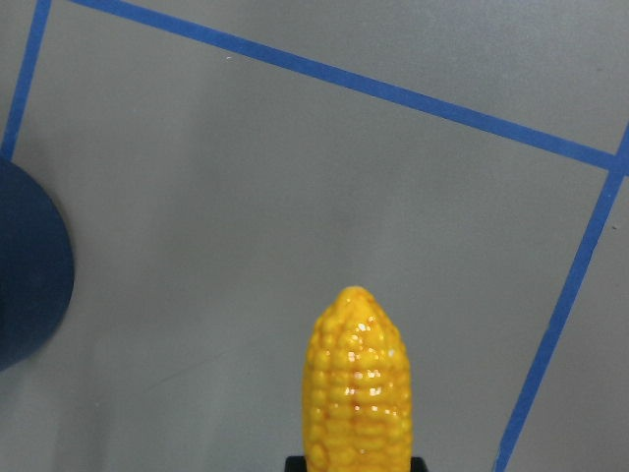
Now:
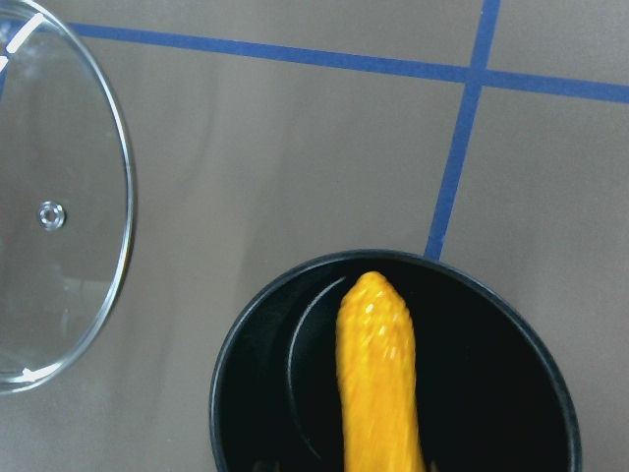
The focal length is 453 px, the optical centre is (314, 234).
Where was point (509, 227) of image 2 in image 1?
[69, 129]
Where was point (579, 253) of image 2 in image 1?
[120, 155]
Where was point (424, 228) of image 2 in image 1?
[1, 124]
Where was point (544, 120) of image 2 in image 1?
[100, 35]
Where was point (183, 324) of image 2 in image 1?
out of view
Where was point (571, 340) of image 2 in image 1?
[112, 229]
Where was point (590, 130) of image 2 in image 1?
[134, 48]
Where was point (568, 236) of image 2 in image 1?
[113, 140]
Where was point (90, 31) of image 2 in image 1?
out of view
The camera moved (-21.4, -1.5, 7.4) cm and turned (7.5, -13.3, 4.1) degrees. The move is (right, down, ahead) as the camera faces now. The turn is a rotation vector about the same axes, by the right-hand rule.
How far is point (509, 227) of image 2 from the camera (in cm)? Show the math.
Match in image 1: (69, 129)
Lens distortion: small
Without the rotation = (69, 129) rotated by (-7.5, 13.3, -4.1) degrees = (191, 209)
Disparity in x = 191 - 509 = -318 px
Pixels from centre = 191 - 314 = -123 px
Depth = (focal length * move right - pixels from centre * move ahead) / disparity = (453 * (-21.4) - (-123) * 7.4) / (-318) = (-9694.2 - (-910.2)) / (-318) = -8784 / (-318) = 27.6 cm
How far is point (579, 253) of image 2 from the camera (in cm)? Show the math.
Match in image 1: (120, 155)
Lens distortion: small
Without the rotation = (120, 155) rotated by (-7.5, 13.3, -4.1) degrees = (234, 228)
Disparity in x = 234 - 579 = -345 px
Pixels from centre = 234 - 314 = -80 px
Depth = (focal length * move right - pixels from centre * move ahead) / disparity = (453 * (-21.4) - (-80) * 7.4) / (-345) = (-9694.2 - (-592)) / (-345) = -9102.2 / (-345) = 26.4 cm
